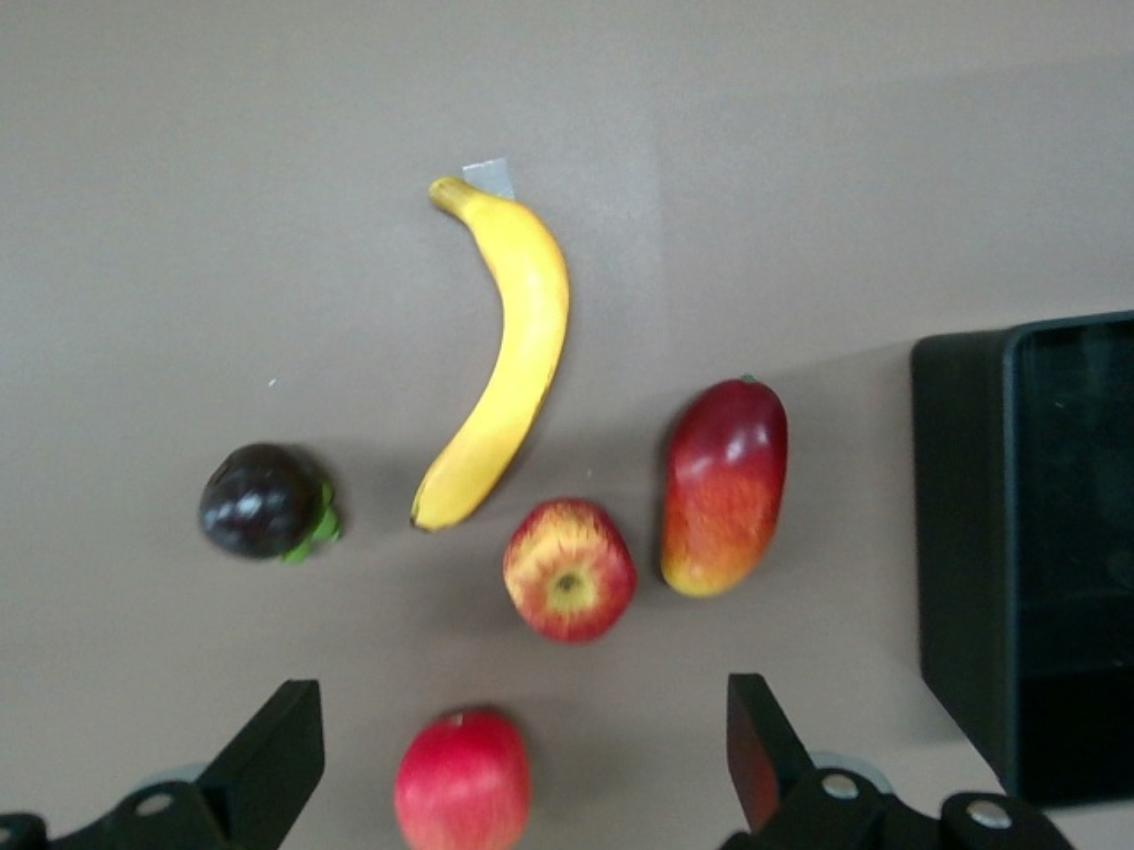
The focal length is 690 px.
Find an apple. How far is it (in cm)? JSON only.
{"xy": [569, 565], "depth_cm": 34.5}
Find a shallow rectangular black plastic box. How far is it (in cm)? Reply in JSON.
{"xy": [1046, 672], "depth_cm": 42.9}
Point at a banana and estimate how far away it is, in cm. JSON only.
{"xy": [521, 255], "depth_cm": 34.9}
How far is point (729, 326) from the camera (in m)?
0.388
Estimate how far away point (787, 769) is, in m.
0.114
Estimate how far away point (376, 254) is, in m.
0.375
